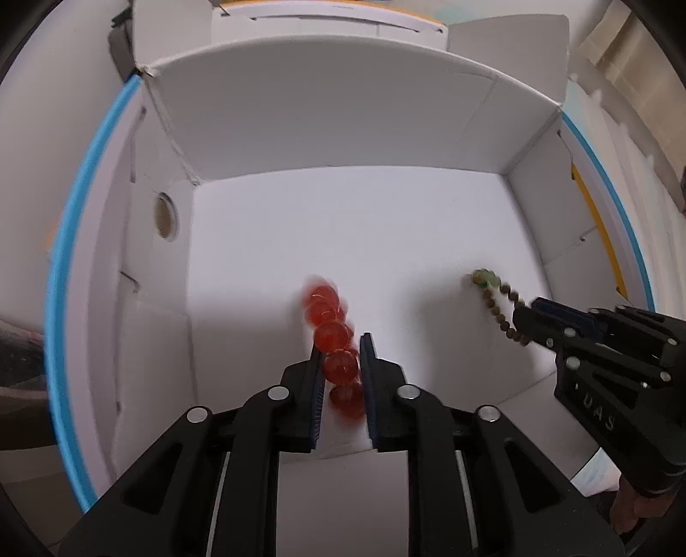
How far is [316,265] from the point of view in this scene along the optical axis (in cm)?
18.6

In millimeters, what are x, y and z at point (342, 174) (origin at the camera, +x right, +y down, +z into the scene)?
(1, -92, 213)

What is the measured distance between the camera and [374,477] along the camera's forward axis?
0.504ft

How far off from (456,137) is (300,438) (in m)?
0.241

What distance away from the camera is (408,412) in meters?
0.070

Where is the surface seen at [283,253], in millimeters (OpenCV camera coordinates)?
(-41, -20, 186)

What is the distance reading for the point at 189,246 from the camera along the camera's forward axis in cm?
17.8

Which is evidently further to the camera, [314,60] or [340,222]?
[340,222]

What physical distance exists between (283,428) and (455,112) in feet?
0.750

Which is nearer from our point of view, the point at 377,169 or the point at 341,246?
the point at 341,246

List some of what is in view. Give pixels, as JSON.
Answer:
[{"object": "red bead bracelet", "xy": [335, 338]}]

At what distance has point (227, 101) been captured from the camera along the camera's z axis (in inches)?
5.04

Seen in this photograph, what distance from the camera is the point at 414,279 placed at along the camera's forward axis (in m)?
0.192

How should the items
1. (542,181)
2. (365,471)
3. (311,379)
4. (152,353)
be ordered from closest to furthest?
(311,379), (152,353), (365,471), (542,181)

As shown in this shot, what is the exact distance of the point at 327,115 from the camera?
6.26 inches

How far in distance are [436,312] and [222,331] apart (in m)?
0.153

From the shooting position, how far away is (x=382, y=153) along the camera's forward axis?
20.6cm

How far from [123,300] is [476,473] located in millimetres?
148
